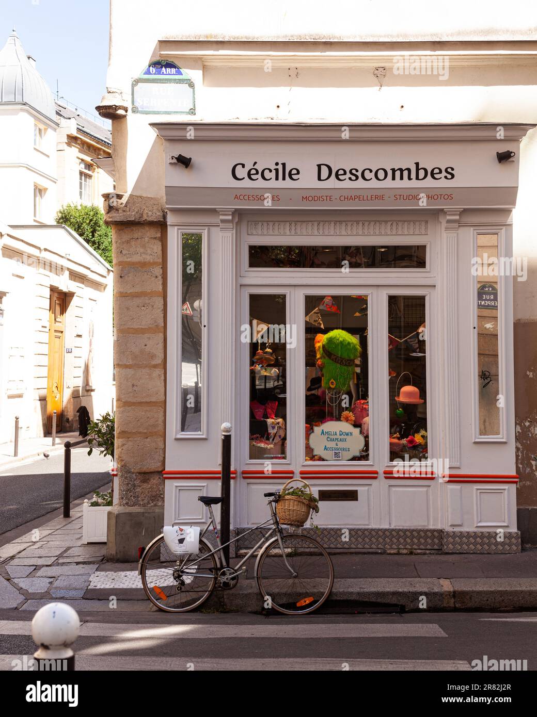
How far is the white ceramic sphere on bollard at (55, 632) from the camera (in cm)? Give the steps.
Opposite edges: (55, 602), (55, 671)
Real size ≈ 24.6 cm
Size in the image = 671 - 602 = 69 px
Focal length ≈ 720 px
Distance from the camera = focal length * real size / size in the image = 720 * 24.6 / 69 = 256.7 cm
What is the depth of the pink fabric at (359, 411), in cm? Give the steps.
Opposite edges: (359, 399), (360, 424)
Real size ≈ 27.9 cm
Size in the image = sqrt((360 - 359)^2 + (424 - 399)^2) = 25 px
Distance from the camera = focal length * real size / size in the image = 720 * 27.9 / 25 = 803.5 cm
